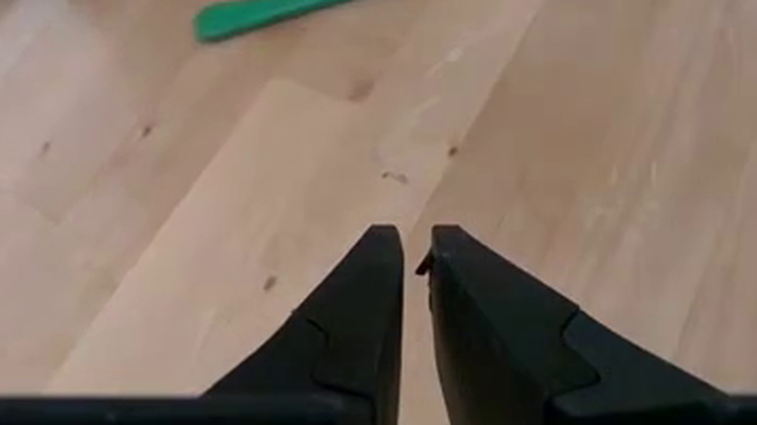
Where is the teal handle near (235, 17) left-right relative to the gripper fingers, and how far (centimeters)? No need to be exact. left by 6 centimeters
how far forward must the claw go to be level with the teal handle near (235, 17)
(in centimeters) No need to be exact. 23 centimeters
